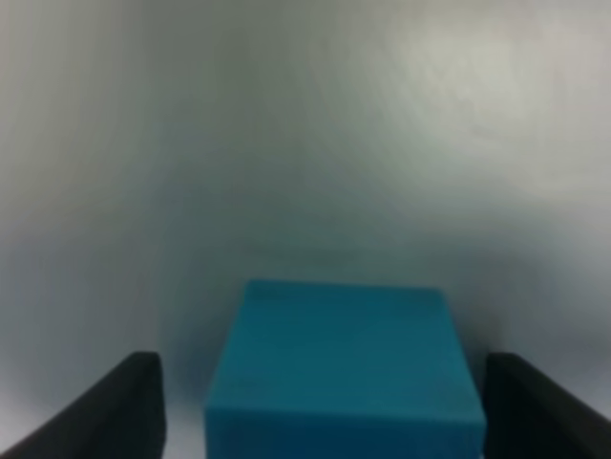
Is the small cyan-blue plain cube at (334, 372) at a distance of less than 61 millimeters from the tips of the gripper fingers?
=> yes
